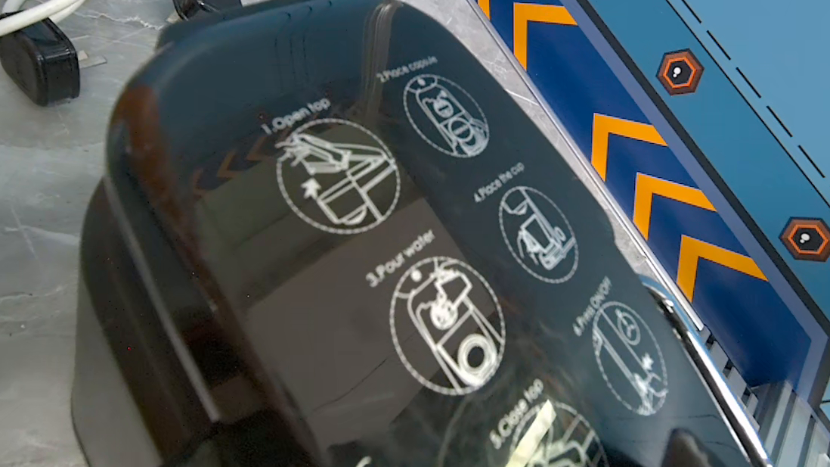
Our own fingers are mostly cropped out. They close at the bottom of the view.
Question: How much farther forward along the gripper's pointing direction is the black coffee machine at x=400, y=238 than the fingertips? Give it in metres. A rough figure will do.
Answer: 0.02

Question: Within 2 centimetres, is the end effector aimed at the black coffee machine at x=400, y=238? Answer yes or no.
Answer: no

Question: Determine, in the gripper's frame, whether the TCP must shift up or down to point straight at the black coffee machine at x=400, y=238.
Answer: up

